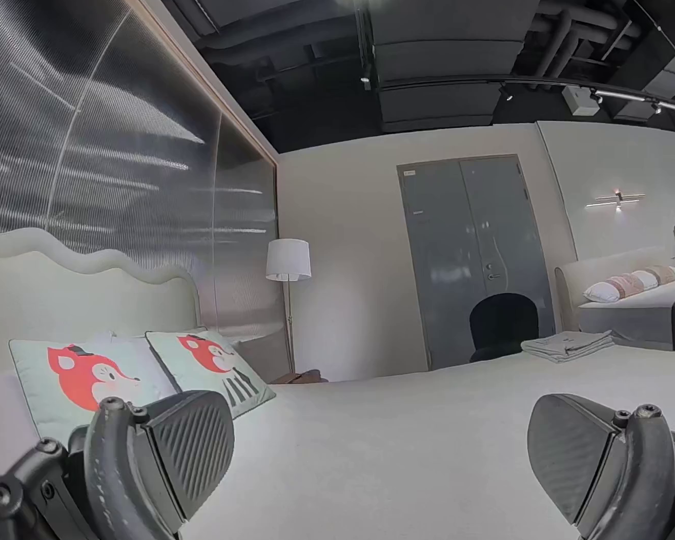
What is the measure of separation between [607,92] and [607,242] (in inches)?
69.47

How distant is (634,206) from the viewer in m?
2.27

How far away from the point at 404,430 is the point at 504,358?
72.2 cm

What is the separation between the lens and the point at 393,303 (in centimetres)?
282.6

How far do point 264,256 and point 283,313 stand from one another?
0.60m

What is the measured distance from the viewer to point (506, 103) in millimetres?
2863

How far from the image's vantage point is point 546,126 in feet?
8.78

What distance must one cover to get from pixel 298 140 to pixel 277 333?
2272 mm

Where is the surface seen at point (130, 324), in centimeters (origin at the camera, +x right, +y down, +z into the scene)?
(-87.0, 22.6, 102.2)

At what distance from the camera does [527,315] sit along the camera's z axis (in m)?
1.68

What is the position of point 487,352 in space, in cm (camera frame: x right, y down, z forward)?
(94.7, 54.7, 165.4)

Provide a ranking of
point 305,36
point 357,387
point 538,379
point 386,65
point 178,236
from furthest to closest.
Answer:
1. point 305,36
2. point 386,65
3. point 178,236
4. point 357,387
5. point 538,379

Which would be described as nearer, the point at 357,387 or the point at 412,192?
the point at 357,387

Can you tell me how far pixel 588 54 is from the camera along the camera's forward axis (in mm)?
2220

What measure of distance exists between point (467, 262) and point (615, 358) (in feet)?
7.15

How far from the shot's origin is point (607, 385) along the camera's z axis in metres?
0.49

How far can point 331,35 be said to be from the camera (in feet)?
7.56

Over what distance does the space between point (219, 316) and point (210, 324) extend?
117 millimetres

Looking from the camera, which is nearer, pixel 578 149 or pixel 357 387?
pixel 357 387

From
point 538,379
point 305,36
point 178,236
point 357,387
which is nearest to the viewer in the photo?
point 538,379

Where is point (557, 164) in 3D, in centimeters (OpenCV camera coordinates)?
(255.5, -125.3, 260.0)

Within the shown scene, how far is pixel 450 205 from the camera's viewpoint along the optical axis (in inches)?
111.81

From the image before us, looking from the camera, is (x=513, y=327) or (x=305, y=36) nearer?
(x=513, y=327)
